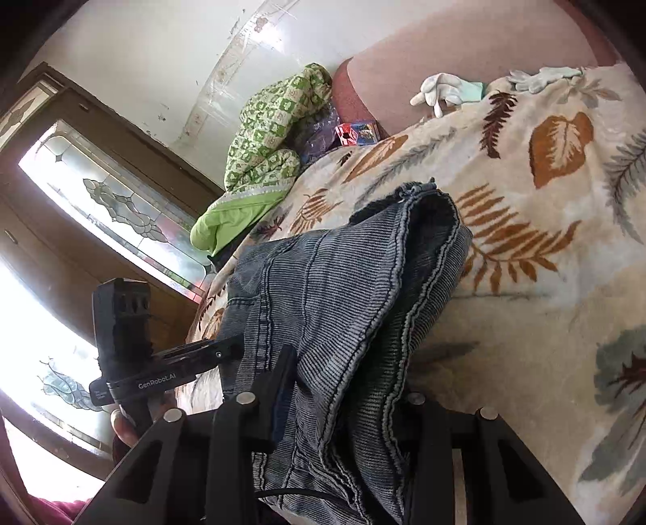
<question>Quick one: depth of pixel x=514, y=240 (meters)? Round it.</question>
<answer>0.17 m</answer>
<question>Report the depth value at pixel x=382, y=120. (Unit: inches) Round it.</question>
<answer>19 in</answer>
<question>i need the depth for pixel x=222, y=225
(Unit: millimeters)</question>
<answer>687 mm</answer>
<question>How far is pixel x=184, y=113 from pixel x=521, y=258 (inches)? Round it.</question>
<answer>54 in</answer>
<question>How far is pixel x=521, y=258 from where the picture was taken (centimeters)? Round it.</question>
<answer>16 cm</answer>
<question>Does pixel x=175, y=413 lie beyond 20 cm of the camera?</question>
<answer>no</answer>
